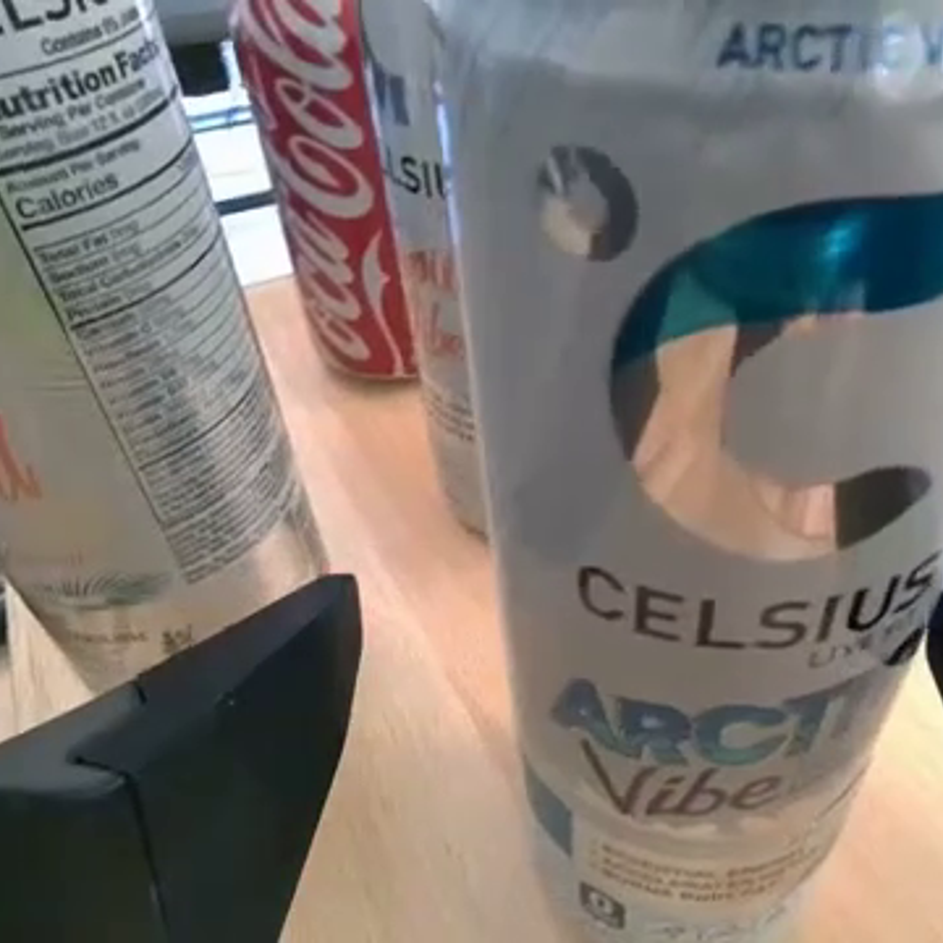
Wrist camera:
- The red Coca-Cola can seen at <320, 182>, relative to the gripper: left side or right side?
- Left
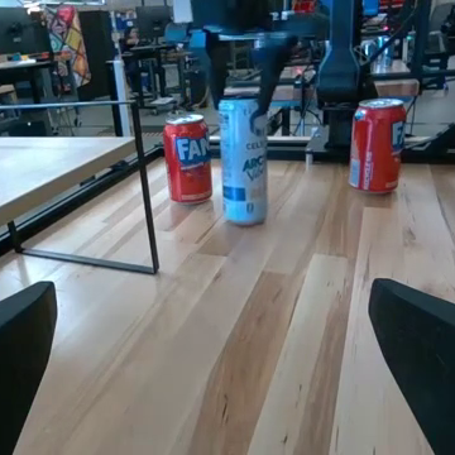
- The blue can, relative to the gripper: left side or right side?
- Right
